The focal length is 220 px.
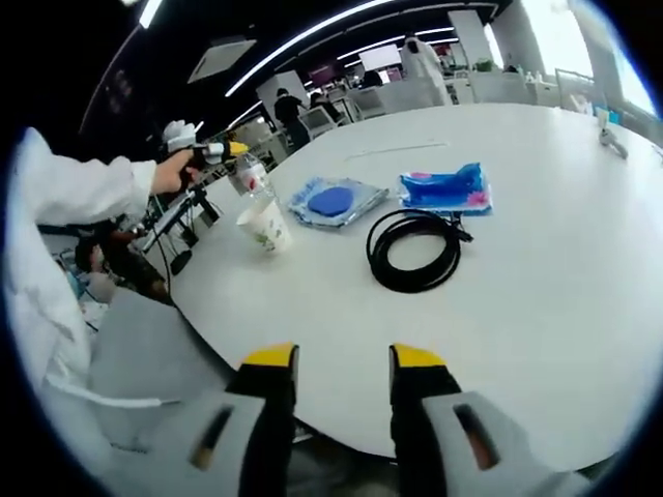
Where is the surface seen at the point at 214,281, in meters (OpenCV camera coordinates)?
(-0.256, 0.061, 0.389)

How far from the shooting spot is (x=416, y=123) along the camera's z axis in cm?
64.1

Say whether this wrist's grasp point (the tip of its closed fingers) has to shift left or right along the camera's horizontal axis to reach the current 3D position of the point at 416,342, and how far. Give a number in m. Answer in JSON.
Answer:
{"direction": "right", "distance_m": 0.054}

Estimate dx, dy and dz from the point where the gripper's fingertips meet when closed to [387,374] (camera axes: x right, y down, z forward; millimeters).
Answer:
(28, 47, 29)

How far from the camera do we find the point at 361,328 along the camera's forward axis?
200 mm

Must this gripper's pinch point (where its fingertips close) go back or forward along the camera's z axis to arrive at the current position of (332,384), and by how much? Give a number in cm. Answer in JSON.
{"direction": "forward", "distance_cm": 3.9}

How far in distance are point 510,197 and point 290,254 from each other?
0.348m

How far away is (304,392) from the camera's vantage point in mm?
169

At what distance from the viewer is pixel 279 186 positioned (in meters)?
0.654

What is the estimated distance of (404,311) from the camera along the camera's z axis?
0.194 metres

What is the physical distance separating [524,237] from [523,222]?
0.029m

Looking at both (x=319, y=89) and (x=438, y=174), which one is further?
(x=319, y=89)

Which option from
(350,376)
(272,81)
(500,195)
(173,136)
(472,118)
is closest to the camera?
(350,376)

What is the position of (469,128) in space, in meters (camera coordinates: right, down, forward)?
(0.363, -0.344, 0.460)

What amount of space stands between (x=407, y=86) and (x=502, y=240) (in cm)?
159.4

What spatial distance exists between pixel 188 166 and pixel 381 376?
1.584ft

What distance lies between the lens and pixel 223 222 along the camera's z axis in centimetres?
66.4

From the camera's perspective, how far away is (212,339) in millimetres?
266

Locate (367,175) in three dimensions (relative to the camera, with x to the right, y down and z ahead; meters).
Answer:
(0.057, -0.163, 0.446)

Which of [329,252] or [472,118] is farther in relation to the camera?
[472,118]

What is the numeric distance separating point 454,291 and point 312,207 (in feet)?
0.993

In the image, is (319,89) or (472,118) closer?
(472,118)

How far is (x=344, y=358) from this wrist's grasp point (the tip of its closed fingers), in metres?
0.071

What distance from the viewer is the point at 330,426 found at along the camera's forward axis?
0.137 metres

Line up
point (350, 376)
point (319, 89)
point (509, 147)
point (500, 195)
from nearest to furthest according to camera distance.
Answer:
point (350, 376)
point (500, 195)
point (509, 147)
point (319, 89)

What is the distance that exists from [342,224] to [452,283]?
183 mm

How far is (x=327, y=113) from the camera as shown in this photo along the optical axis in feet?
8.064
